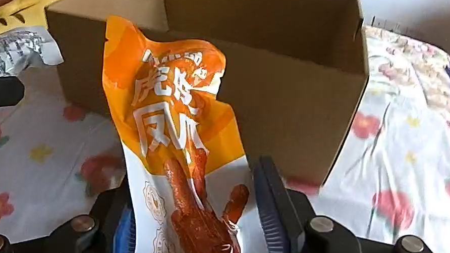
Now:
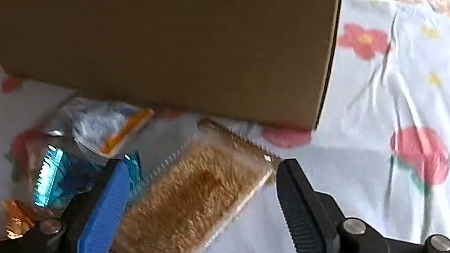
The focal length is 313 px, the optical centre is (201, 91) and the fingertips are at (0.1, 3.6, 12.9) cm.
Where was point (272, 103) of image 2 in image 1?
[297, 165]
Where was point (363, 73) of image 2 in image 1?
[358, 149]
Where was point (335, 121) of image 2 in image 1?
[336, 181]
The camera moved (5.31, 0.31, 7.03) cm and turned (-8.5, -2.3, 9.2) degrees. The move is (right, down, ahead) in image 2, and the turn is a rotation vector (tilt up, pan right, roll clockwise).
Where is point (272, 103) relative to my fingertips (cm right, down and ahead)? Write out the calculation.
In image 1: (297, 165)
Lens distortion: too large to triangulate
Depth ≈ 16.9 cm
Right of the camera = (x - centre x) × depth / focal length = (272 - 201) × 16.9 / 313 = 3.8 cm
Down from the camera = (y - centre y) × depth / focal length = (103 - 91) × 16.9 / 313 = 0.6 cm
From the fingertips = (right, down, depth) - fingertips = (3.8, 0.6, 16.9) - (0.1, 3.6, 12.9) = (3.7, -3.0, 4.0) cm
If I closed now, would that point be between the fingertips? no
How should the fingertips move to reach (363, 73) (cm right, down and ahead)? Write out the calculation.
In image 1: (358, 149)
Lens distortion: too large to triangulate
Depth ≈ 20.4 cm
Right of the camera ≈ 11.7 cm
Down from the camera ≈ -1.3 cm
From the fingertips = (right, down, depth) - fingertips = (11.7, -1.3, 20.4) - (0.1, 3.6, 12.9) = (11.6, -4.9, 7.5) cm
If I closed now, would that point be between the fingertips? no
